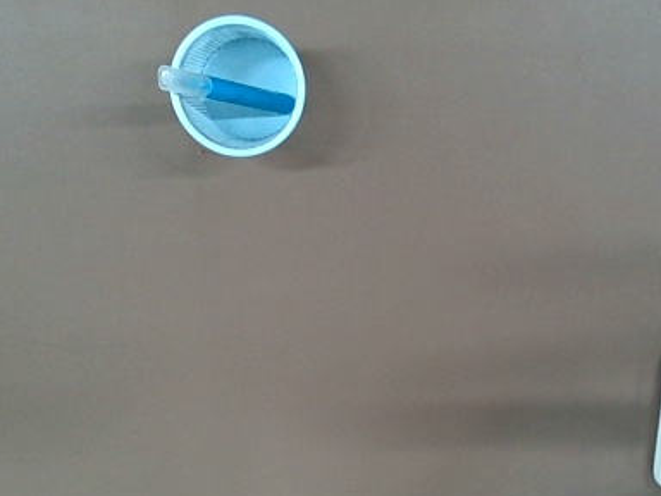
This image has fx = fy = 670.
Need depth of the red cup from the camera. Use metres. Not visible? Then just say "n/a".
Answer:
n/a
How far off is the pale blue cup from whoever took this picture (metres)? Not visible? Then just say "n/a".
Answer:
0.554
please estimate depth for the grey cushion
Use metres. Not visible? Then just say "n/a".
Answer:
n/a
